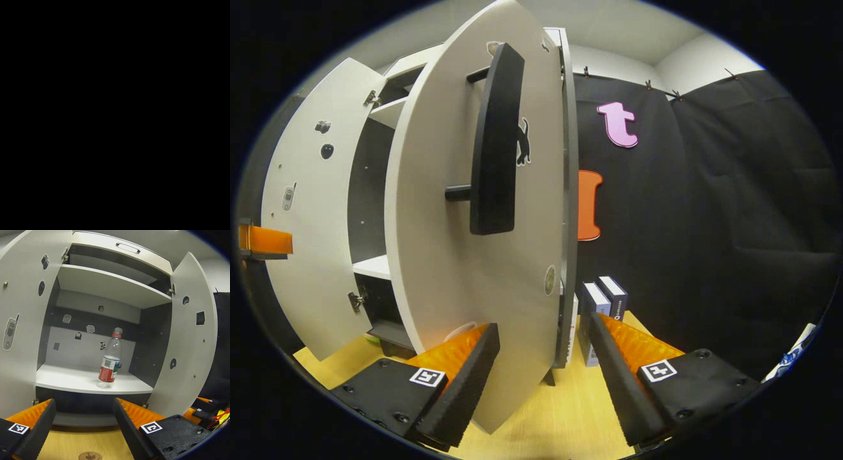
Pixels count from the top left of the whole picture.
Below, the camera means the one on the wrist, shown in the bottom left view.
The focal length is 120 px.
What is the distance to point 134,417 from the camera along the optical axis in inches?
3.77

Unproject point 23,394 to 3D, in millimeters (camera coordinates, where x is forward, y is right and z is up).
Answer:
(181, -194, -132)

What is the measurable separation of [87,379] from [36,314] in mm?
338

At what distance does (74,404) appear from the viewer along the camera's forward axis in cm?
47.0

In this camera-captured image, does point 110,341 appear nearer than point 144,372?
Yes

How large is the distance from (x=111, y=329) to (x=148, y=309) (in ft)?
0.82

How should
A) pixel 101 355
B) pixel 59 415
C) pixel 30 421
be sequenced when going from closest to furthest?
pixel 30 421 → pixel 59 415 → pixel 101 355

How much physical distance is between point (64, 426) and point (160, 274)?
3.130 ft

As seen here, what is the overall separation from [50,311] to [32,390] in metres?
0.36

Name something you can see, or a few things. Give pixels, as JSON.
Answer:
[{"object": "round logo", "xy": [90, 457]}, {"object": "clear bottle", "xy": [109, 362]}]

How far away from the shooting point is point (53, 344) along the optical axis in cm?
53.9

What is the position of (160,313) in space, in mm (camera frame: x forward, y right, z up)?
(527, 232, 171)

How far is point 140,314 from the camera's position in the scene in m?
0.70

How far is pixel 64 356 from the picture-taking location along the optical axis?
22.31 inches

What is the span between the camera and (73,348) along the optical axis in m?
0.58

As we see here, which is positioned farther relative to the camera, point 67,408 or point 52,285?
point 67,408

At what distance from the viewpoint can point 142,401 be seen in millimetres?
480

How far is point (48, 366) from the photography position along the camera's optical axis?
18.57 inches
